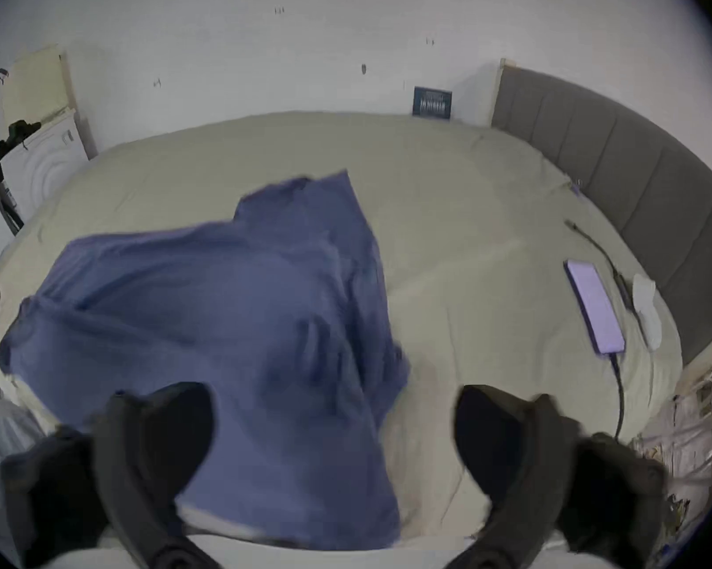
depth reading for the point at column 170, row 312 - 22.5 cm
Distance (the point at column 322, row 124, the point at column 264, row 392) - 80.3 cm
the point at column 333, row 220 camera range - 30.6 cm
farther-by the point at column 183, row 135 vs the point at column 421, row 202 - 31.1 cm
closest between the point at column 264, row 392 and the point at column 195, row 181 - The point at column 264, row 392
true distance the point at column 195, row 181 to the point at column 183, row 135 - 56.6 cm
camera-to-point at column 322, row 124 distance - 70.5 cm
